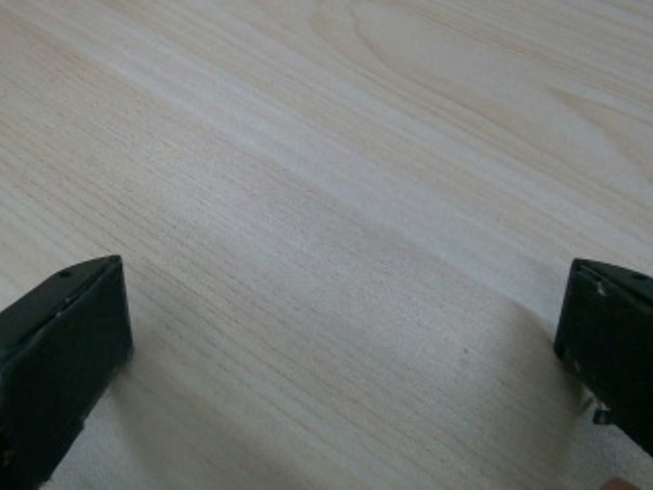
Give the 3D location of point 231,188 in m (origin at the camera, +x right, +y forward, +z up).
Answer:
(-0.030, 0.138, 0.018)

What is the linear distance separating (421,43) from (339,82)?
0.123 ft

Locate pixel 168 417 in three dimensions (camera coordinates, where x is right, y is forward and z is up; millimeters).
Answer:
(-40, 110, -44)

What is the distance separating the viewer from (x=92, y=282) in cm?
7.9

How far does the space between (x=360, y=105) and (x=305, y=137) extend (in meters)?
0.024

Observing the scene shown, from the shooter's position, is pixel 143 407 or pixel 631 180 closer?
pixel 143 407

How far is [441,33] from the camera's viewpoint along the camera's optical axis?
17.3 centimetres

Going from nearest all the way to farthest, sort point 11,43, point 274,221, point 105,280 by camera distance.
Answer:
point 105,280
point 274,221
point 11,43

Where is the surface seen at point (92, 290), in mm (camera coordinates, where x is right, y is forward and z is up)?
(-42, 78, -8)

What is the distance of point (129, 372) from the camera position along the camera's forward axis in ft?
0.373

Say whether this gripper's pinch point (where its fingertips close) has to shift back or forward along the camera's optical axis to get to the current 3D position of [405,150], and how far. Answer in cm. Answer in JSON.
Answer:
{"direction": "forward", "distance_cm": 3.5}

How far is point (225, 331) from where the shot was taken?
11.9 centimetres

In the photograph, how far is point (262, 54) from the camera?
16.4 centimetres

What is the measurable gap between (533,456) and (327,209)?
0.084m

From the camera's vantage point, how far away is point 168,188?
0.137 m

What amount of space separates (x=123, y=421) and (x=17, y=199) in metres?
0.079

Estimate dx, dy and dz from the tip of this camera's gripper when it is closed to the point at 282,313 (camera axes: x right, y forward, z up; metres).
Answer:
(-0.015, 0.010, -0.012)

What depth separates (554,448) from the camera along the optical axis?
0.111m

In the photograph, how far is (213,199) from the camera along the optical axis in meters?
0.137

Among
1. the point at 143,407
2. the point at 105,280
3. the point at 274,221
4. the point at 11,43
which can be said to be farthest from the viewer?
the point at 11,43

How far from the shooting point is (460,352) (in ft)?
0.393

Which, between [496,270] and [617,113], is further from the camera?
[617,113]

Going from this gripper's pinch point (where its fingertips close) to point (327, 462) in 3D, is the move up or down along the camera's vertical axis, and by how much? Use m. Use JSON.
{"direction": "down", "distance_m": 0.046}

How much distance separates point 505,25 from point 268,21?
0.092 metres

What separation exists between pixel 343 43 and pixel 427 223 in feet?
0.264

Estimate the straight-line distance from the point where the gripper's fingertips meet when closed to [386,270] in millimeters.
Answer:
22
